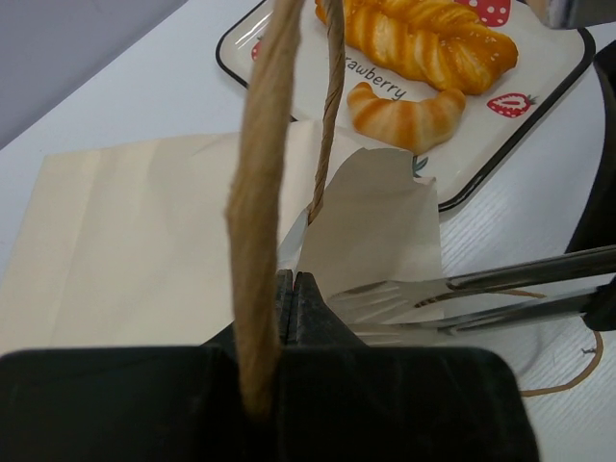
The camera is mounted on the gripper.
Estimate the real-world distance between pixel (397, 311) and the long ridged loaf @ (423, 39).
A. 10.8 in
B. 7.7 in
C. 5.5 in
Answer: A
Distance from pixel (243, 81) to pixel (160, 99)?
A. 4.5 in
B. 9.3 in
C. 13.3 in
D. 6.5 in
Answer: A
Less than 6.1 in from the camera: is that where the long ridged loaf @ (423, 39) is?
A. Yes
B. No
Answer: B
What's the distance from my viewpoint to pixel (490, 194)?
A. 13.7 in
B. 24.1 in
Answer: A
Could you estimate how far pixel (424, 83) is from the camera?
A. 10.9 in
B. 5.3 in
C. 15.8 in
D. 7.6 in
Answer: C
